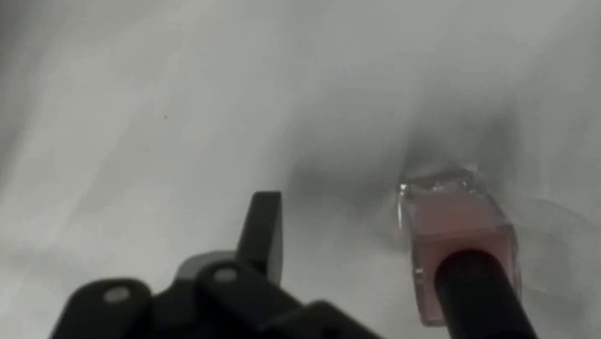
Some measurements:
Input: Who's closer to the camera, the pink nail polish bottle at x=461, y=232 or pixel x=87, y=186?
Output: The pink nail polish bottle at x=461, y=232
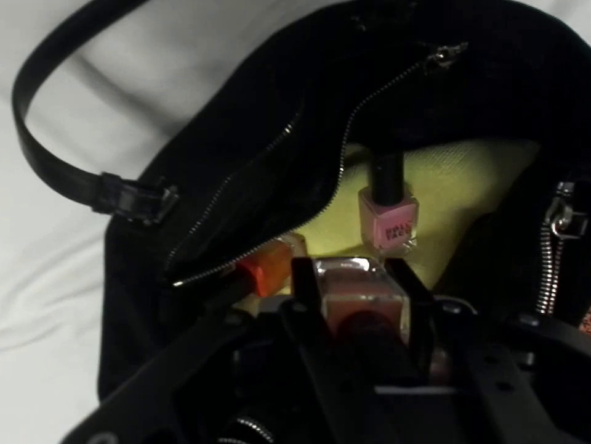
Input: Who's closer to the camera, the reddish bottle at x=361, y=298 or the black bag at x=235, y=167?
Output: The reddish bottle
